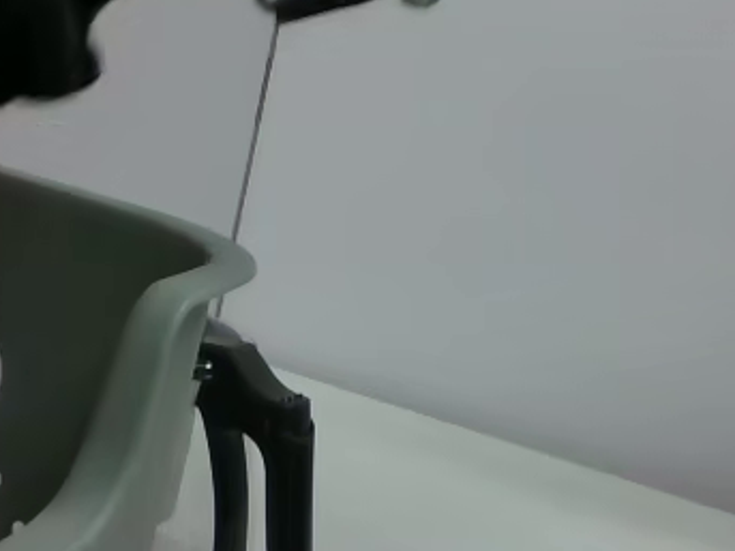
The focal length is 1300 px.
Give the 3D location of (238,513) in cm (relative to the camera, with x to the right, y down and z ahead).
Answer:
(-4.9, 9.0, 48.7)

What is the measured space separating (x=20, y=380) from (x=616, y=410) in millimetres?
606

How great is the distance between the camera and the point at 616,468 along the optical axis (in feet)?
2.841

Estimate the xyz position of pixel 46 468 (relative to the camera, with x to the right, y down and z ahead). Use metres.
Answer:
(-0.077, 0.046, 0.310)

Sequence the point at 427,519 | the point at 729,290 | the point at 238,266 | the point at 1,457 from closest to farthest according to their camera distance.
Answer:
the point at 238,266, the point at 1,457, the point at 427,519, the point at 729,290

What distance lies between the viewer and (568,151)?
0.844 m

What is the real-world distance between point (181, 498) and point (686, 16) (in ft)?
1.410

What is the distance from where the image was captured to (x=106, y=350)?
301 mm

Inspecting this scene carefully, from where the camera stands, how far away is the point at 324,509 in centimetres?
67.2

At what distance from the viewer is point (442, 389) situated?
888mm

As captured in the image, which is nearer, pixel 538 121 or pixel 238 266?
pixel 238 266

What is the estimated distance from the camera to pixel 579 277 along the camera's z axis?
2.802ft

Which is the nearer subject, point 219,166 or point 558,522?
point 558,522

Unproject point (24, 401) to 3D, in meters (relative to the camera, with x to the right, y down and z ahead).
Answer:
(-0.082, 0.030, 0.311)

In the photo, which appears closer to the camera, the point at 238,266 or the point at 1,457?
the point at 238,266

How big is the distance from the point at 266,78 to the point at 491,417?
27.3 cm

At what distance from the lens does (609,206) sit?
0.843 meters

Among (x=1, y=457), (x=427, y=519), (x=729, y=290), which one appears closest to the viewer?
(x=1, y=457)

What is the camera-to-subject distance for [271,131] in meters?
0.891

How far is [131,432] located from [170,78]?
1.954ft

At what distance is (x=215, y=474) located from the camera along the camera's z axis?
0.487 metres

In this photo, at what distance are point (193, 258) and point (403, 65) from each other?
59.8cm

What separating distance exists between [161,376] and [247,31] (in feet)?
2.149
